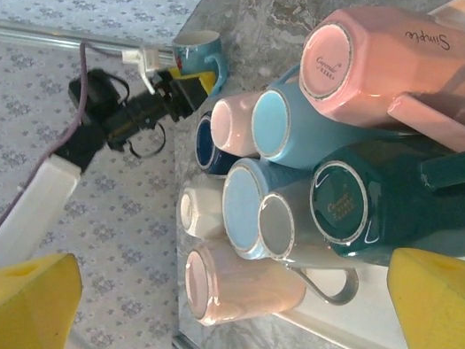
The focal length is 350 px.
<question>Please say which is farther from the gripper's fingertips: the dark green mug @ x=385, y=196 or the white tray @ x=366, y=324.</question>
<answer>white tray</answer>
<question>Is the white mug @ x=200, y=198 to the left or right of the gripper in the image?</question>
<answer>left</answer>
<question>Would a 10 cm forward shift leave the gripper's fingertips short of the white mug @ x=200, y=198? Write 1 for yes and 0 for no.</question>
<answer>1</answer>
<question>Looking at the frame, which way is the white tray @ x=366, y=324 from the white mug @ x=200, y=198, up or down?</question>
<answer>down</answer>
